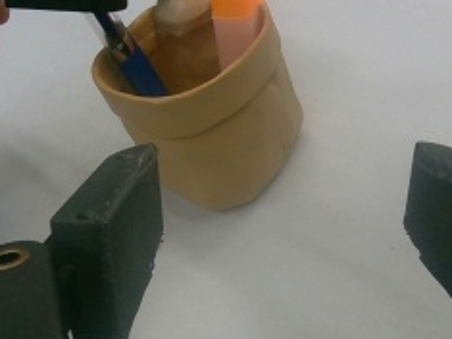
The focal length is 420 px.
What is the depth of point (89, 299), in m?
0.072
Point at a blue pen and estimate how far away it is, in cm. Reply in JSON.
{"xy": [127, 54], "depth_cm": 17.2}
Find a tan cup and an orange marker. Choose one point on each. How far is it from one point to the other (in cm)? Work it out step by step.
Tan cup: pixel (224, 128), depth ≈ 16.5 cm
Orange marker: pixel (233, 0), depth ≈ 14.7 cm
Gap across the image ≈ 4.3 cm
Depth gap = 16.5 - 14.7 = 1.8 cm
Total distance = √(gap across the image² + depth gap²) = √(4.3² + 1.8²) = 4.7 cm
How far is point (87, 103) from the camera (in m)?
0.282
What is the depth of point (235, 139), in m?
0.172
